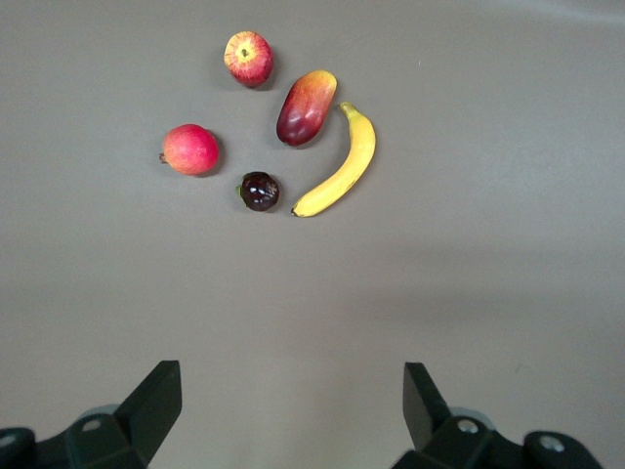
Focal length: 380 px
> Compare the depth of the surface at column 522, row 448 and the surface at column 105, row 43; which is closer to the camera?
The surface at column 522, row 448.
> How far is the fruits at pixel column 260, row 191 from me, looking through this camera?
566 millimetres.
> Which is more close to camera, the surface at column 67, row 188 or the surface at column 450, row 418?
The surface at column 450, row 418.
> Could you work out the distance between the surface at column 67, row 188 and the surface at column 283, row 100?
385 millimetres.
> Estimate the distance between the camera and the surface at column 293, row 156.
609 millimetres.
